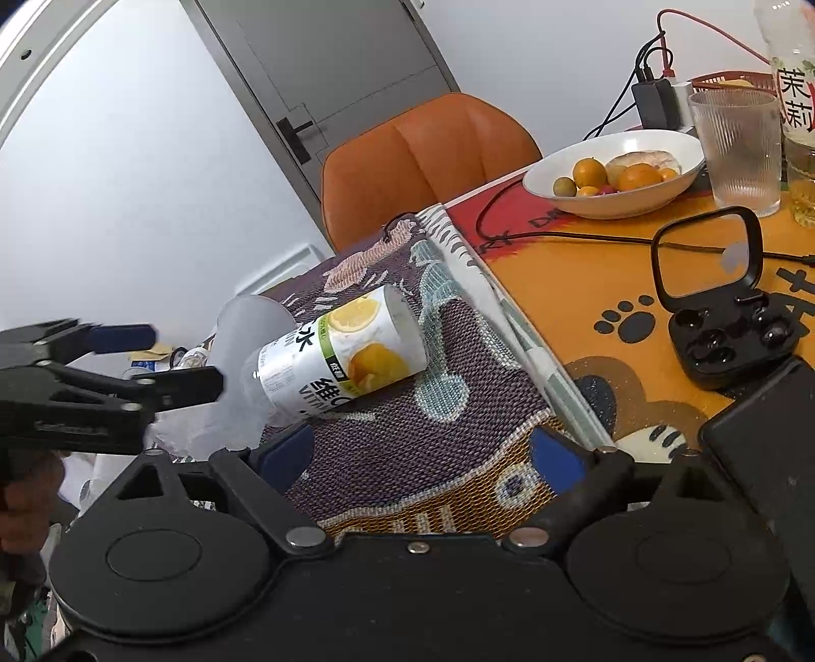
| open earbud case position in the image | (x=724, y=306) |
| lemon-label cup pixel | (x=342, y=357) |
